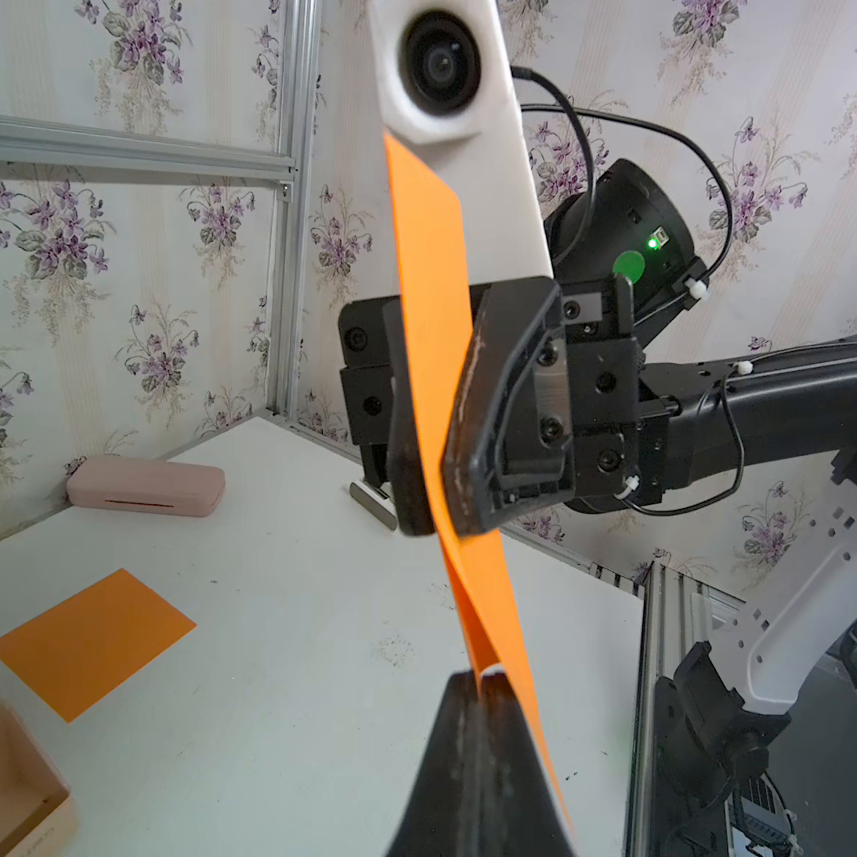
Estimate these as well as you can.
the pink case at <111, 483> depth: 23.6 inches
grip width for the pink case at <111, 483>: 2.6 inches
